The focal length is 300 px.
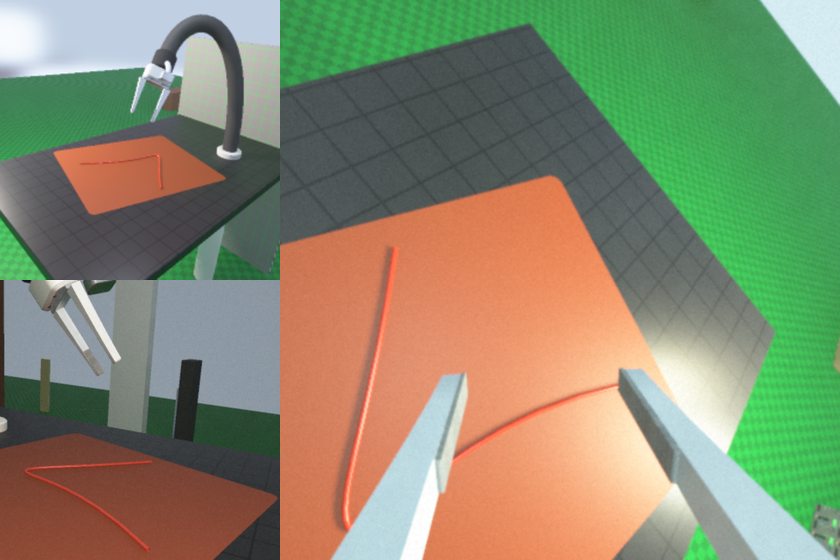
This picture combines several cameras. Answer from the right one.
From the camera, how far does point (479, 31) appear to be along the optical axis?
1267 millimetres

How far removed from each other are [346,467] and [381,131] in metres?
0.314

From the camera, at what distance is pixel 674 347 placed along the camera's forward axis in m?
0.416

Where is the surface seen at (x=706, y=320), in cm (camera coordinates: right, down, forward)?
(20.6, 6.0, 46.2)

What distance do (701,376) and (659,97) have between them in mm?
1859

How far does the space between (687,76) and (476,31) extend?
1.425 meters

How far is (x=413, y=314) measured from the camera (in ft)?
0.855

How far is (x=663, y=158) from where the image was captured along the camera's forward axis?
1667 millimetres

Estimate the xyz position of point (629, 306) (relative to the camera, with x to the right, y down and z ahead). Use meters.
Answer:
(0.086, 0.035, 0.397)

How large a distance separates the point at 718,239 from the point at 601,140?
1.443 meters

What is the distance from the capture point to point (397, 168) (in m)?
0.290

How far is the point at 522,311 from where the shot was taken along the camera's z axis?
12.53 inches

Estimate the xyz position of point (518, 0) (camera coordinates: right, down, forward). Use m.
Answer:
(-0.216, -1.378, 1.454)

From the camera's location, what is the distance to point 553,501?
0.281m

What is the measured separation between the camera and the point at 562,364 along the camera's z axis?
324mm

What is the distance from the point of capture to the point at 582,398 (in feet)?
1.069
